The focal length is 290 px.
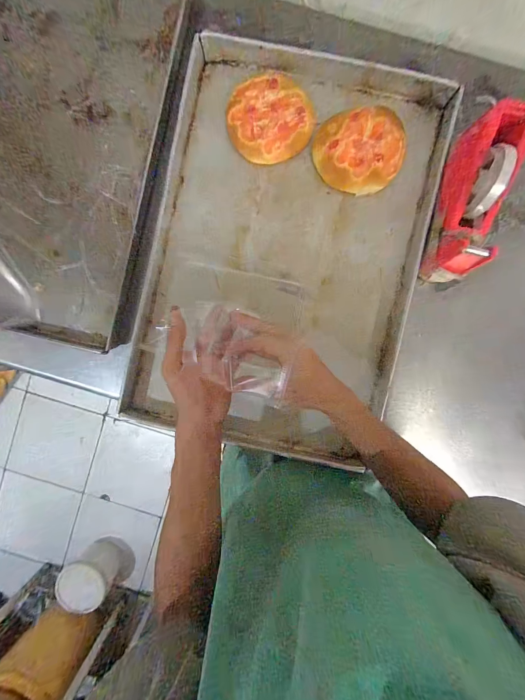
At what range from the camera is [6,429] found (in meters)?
1.475

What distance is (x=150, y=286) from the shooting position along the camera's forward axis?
0.462 meters

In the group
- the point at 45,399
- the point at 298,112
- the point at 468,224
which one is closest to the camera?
the point at 468,224

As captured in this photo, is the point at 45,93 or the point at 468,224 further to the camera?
the point at 45,93

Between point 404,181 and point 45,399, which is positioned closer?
point 404,181

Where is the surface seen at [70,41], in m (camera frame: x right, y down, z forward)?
(-0.314, -0.504, 0.480)

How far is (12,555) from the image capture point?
61.37 inches

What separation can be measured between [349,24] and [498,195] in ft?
1.217

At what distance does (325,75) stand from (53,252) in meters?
0.547

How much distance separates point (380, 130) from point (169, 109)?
32.3cm

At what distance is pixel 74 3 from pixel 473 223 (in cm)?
68.0

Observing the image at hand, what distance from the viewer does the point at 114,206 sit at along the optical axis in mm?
473

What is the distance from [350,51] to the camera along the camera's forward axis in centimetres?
48.1

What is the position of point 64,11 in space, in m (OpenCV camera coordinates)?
(-0.309, -0.530, 0.459)

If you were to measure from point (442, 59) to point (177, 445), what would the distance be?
0.692 meters

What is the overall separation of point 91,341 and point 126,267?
0.431 ft

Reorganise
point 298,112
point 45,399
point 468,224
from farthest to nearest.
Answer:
point 45,399 > point 298,112 > point 468,224

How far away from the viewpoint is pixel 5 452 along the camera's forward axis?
1.463m

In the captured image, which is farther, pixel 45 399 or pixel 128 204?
pixel 45 399

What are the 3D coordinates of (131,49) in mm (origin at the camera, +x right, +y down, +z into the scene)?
(-217, -497, 484)

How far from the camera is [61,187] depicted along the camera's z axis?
1.563 feet

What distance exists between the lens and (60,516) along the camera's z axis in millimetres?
1652

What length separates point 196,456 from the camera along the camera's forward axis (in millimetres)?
339
